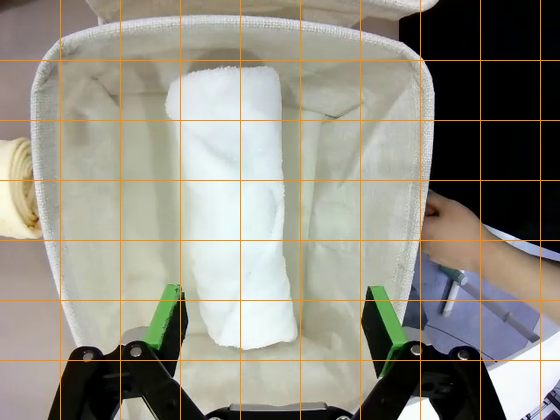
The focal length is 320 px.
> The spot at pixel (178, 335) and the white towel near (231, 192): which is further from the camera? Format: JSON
{"answer": "white towel near (231, 192)"}
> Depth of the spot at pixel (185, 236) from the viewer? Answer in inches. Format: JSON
{"answer_in": 10.8}
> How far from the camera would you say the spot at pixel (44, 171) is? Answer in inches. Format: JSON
{"answer_in": 5.0}
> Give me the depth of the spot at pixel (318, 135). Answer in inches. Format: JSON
{"answer_in": 10.7}
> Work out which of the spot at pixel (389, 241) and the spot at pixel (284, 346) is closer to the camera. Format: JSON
{"answer": "spot at pixel (389, 241)"}
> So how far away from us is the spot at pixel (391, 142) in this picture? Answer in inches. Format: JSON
{"answer_in": 7.8}
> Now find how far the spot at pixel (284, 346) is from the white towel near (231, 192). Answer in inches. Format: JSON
{"answer_in": 7.3}
